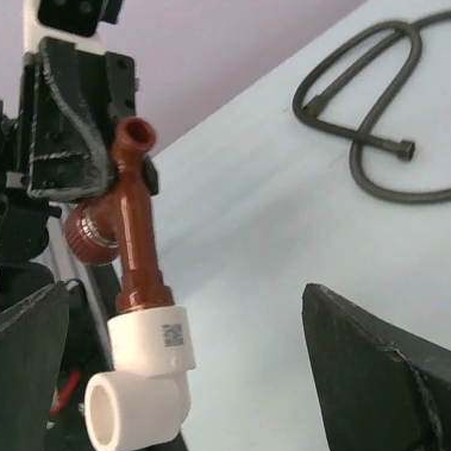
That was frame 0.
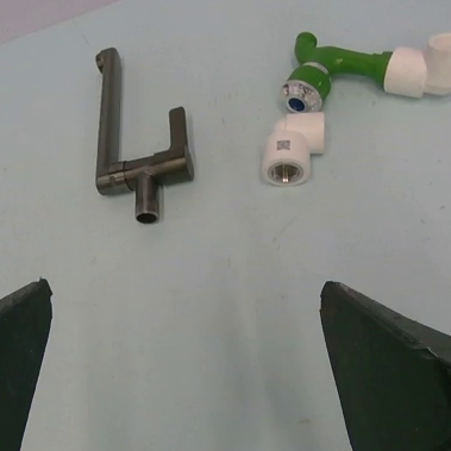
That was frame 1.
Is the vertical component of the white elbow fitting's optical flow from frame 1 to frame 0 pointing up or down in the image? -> down
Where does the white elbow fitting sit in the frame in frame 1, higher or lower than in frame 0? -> higher
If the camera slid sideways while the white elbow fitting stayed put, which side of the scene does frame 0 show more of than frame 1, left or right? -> right
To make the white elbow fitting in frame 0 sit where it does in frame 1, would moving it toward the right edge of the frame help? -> yes
